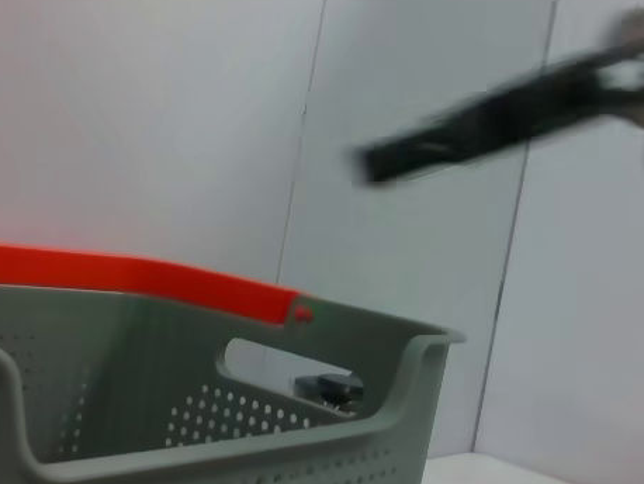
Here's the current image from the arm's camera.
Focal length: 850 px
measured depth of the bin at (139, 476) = 26 cm
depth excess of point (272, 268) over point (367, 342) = 22 cm
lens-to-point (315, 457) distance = 33 cm
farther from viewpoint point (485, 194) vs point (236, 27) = Point (485, 194)
